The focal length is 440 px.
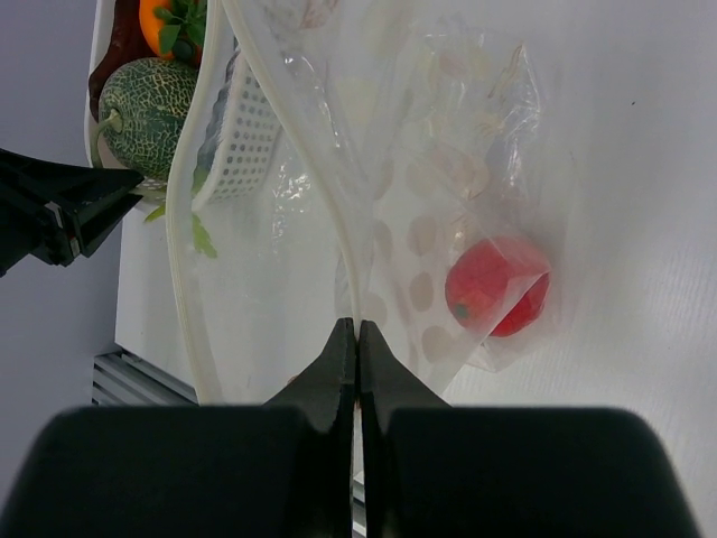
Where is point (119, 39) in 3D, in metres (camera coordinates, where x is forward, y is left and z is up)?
(0.455, 0.256, 0.245)

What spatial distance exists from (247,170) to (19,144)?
33.9 cm

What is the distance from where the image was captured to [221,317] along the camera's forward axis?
1.603ft

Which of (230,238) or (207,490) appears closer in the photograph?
(207,490)

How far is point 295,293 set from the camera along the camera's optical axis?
1.482 feet

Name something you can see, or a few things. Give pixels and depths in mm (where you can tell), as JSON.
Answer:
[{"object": "zipper", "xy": [185, 280]}, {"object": "red ball", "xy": [499, 286], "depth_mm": 319}, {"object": "zip-top bag", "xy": [448, 135], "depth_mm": 352}]

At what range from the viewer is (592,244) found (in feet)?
0.999

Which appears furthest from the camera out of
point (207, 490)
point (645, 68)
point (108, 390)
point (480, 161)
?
point (108, 390)

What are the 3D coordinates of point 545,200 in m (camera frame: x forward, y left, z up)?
(0.319, -0.133, 0.054)

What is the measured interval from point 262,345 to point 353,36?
0.318 m

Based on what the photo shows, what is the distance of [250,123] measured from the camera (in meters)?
0.396

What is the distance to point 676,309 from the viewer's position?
280 mm

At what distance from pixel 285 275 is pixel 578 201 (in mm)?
281

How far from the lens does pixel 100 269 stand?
2.157ft

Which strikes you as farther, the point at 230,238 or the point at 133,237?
the point at 133,237

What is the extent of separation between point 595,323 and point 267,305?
1.026 ft

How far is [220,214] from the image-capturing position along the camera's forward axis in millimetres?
450

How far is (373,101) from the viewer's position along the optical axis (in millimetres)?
371
